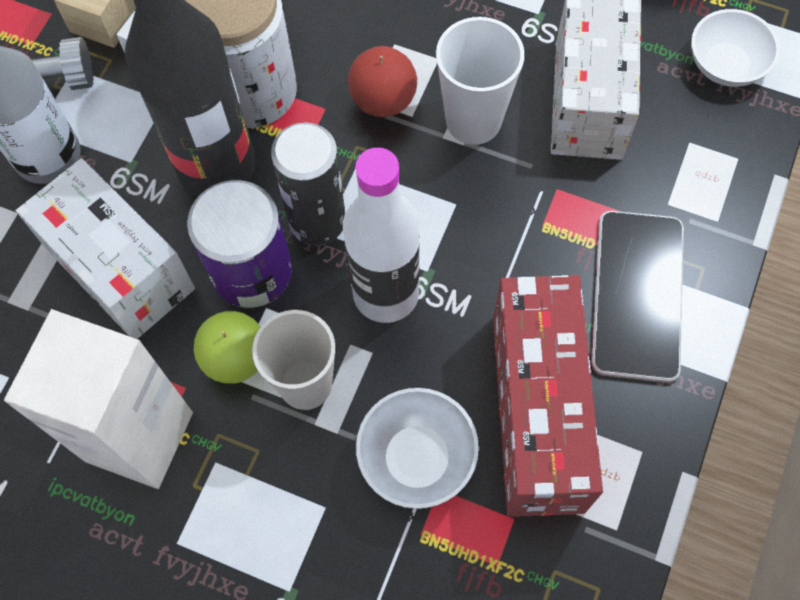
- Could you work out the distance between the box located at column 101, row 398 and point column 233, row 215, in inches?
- 8.1 inches.
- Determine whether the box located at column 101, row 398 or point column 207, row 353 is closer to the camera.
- The box located at column 101, row 398.
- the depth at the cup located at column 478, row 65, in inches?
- 38.0 inches.
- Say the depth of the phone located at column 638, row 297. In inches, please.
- 36.3 inches.
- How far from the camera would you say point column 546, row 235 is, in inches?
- 37.6 inches.
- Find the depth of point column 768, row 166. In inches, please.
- 38.5 inches.
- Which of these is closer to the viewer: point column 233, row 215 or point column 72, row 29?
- Point column 233, row 215.
